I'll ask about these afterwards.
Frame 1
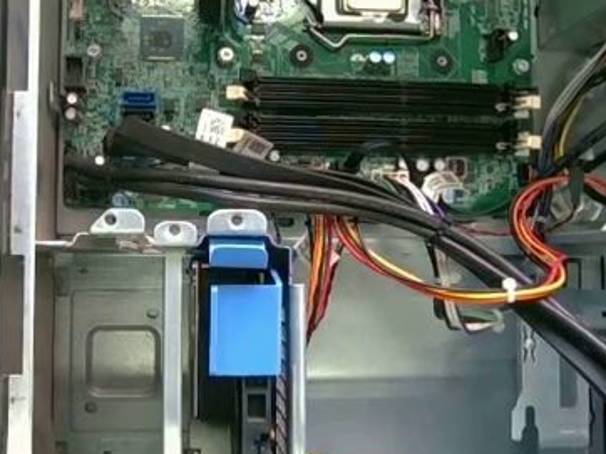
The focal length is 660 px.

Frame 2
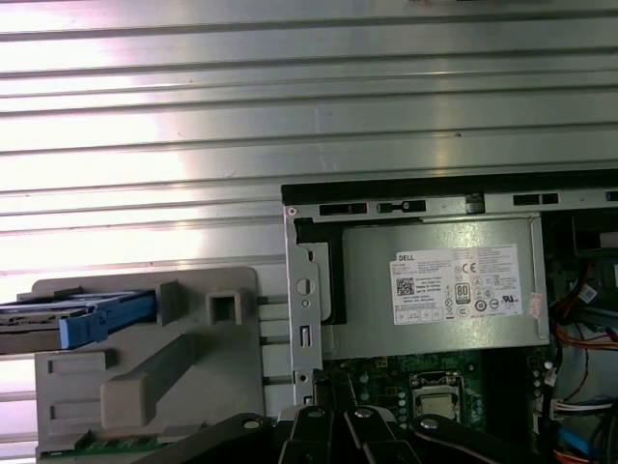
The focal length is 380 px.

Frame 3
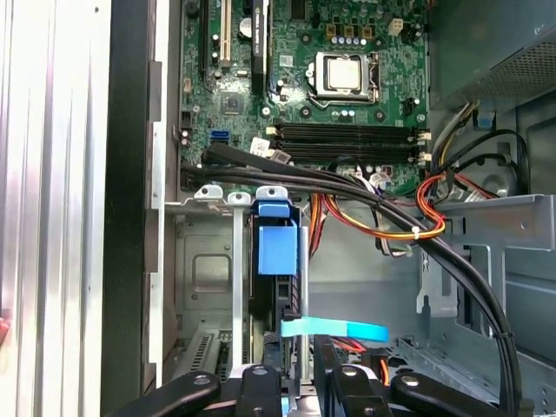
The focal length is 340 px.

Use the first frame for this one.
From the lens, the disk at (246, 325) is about 189 millimeters away.
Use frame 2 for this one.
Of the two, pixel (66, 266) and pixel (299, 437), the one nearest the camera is pixel (299, 437).
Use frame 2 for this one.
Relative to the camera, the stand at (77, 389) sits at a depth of 362 millimeters.
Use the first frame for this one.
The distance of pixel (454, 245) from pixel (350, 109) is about 96 millimeters.
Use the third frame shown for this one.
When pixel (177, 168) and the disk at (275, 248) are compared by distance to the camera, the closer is the disk at (275, 248).
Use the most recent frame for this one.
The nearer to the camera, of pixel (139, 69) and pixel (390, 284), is pixel (139, 69).
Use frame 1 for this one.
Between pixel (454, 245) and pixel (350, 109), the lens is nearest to pixel (454, 245).
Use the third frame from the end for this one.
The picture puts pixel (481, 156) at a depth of 355 millimeters.
